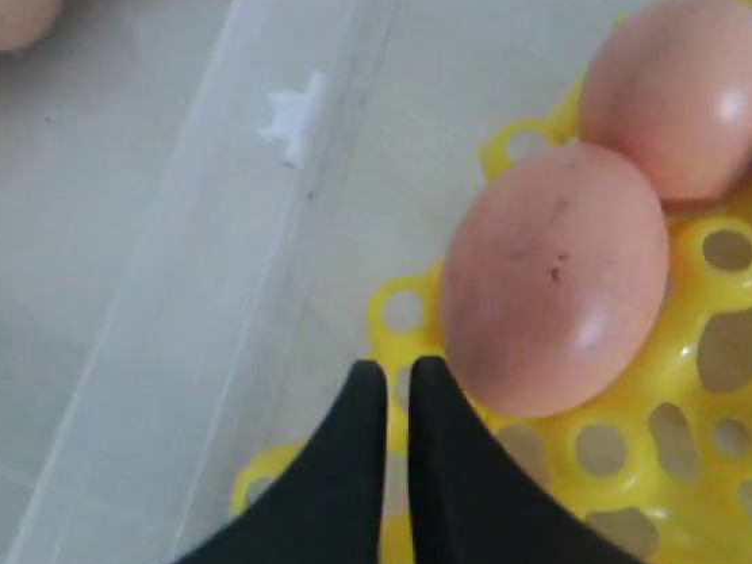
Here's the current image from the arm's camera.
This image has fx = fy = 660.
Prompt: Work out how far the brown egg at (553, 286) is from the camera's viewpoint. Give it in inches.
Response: 4.7in

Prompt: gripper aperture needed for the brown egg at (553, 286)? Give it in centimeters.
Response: 4.2cm

